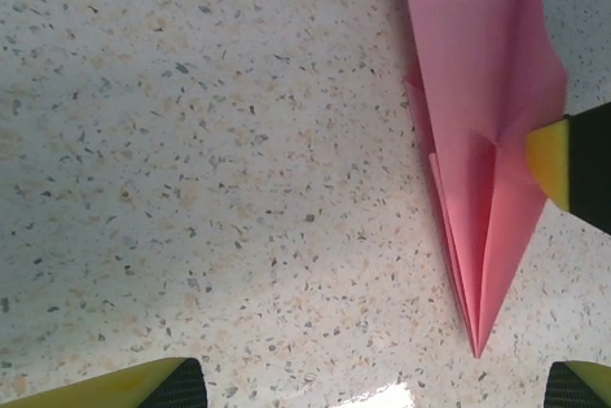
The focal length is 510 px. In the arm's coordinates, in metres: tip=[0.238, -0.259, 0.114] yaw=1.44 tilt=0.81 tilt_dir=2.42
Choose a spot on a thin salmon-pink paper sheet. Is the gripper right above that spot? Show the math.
Thin salmon-pink paper sheet: at (487, 78)
Spot straight below the gripper: (231, 337)
Gap right in the image ≈ 0.118 m
Gap up in the image ≈ 0.120 m
Image right, in the arm's axes = (cos(yaw), sin(yaw)) = (cos(1.44), sin(1.44)) = (0.130, 0.991)
Image up, in the arm's axes = (-sin(yaw), cos(yaw)) = (-0.991, 0.130)
Move = gap right × image right + gap up × image up = 0.118 × (0.130, 0.991) + 0.120 × (-0.991, 0.130) = (-0.104, 0.133) m
Goal = tip + move = (0.238, -0.259) + (-0.104, 0.133) = (0.134, -0.126) m
Distance to move = √((-0.104)² + 0.133²) = 0.169 m
Lined up (within 0.02 m)? 0.169 ≥ 0.02, so no
